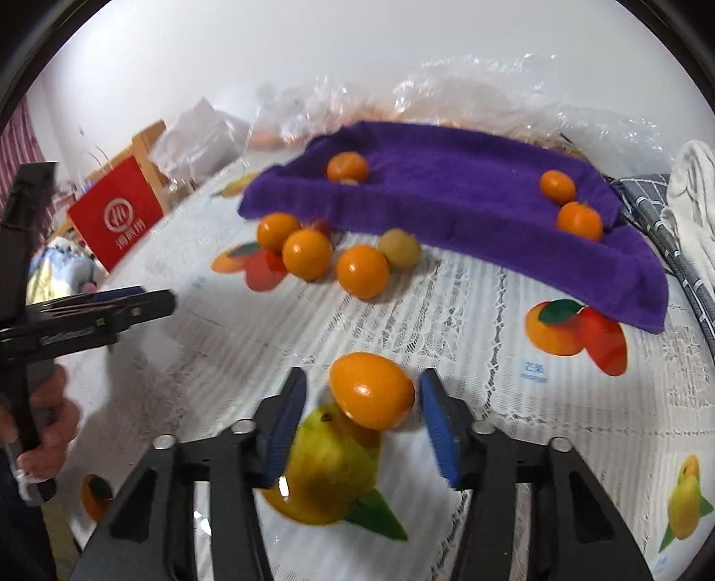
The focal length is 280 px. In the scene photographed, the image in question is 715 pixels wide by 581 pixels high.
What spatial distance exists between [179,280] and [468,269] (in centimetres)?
23.8

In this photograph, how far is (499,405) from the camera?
0.116 metres

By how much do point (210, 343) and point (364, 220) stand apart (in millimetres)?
141

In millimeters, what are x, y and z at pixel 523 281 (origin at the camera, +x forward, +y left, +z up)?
(163, -108, 16)

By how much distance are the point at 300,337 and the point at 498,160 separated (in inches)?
11.99

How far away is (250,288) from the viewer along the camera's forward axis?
0.614 ft

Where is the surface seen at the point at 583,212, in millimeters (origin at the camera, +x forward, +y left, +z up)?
(152, -169, 71)

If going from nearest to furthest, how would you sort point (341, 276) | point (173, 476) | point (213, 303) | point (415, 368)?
point (173, 476) → point (415, 368) → point (341, 276) → point (213, 303)

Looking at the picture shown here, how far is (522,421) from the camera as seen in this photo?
10.8cm

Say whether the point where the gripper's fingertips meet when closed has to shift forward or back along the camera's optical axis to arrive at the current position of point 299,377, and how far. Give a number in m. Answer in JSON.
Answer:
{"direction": "back", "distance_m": 0.025}

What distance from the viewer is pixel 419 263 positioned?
0.184 m

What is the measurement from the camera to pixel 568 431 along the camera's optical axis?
0.099 m

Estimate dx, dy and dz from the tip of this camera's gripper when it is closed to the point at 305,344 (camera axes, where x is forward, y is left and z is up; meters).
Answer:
(0.023, 0.034, 0.014)

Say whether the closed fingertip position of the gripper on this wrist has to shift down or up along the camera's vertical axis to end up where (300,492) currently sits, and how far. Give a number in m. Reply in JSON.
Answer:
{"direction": "down", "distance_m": 0.046}

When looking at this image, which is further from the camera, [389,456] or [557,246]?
[557,246]

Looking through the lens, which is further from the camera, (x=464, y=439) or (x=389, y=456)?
(x=389, y=456)

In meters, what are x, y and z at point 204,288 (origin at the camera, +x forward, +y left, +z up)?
(0.194, 0.127, 0.013)

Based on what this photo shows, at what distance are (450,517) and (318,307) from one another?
0.137m

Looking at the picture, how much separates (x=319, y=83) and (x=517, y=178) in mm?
333

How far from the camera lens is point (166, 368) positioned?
0.481ft

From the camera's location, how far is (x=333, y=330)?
157mm

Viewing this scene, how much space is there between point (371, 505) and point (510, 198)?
0.262 meters

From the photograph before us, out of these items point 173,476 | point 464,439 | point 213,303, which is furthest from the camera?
point 213,303

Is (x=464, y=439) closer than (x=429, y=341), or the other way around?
(x=464, y=439)

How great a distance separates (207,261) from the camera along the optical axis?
21.7 centimetres

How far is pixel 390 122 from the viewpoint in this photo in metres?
0.313

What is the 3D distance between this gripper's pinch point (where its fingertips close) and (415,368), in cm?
2.7
